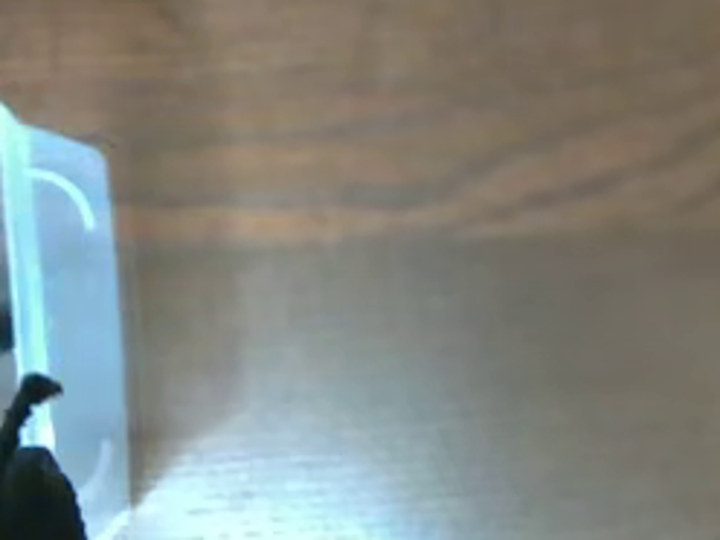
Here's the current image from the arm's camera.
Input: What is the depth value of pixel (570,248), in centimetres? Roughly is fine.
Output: 40
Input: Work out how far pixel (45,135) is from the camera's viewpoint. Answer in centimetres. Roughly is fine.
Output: 38
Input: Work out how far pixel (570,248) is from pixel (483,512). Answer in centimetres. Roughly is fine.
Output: 12
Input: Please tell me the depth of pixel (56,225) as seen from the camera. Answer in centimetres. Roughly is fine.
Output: 41
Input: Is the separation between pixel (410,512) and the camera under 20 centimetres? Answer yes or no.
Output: No
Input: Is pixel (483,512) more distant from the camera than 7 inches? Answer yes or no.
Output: Yes
